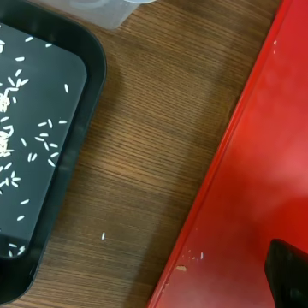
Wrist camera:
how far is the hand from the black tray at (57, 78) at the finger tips 14.5 cm
